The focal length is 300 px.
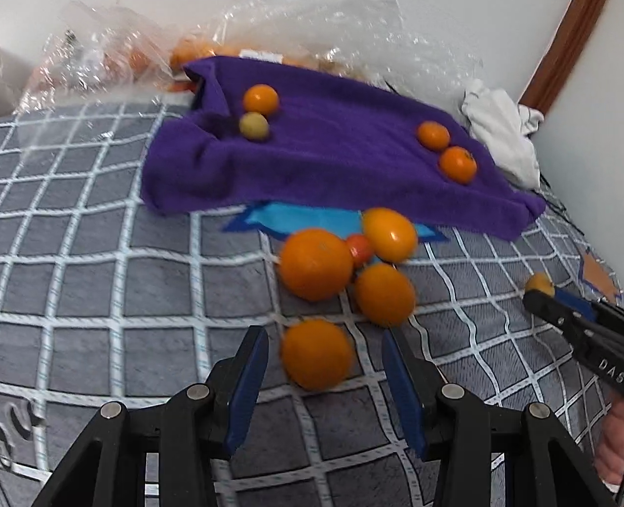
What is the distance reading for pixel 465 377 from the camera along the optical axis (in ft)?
0.52

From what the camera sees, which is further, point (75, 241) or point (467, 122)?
point (467, 122)

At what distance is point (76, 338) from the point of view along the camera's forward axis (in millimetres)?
109

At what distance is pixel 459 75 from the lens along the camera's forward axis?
1.395 feet

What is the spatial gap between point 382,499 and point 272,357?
87 millimetres

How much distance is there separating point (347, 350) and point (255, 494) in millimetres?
76

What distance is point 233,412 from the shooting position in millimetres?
71

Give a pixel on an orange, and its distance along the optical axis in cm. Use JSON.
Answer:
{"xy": [317, 354], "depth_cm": 12.1}

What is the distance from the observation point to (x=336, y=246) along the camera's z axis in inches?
6.29

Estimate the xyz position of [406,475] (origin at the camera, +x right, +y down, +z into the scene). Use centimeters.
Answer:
(4.3, 10.4, 10.9)

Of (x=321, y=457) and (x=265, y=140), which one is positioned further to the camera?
(x=265, y=140)

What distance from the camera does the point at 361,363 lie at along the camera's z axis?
148 mm

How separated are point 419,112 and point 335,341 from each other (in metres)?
0.36

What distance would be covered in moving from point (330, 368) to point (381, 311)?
0.05m

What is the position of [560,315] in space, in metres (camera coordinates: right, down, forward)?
(0.172, 0.043, 0.155)

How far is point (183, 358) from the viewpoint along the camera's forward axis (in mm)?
123

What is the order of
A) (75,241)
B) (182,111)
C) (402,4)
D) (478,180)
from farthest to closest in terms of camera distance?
1. (402,4)
2. (478,180)
3. (182,111)
4. (75,241)

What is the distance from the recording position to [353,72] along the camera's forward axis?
36.5 cm
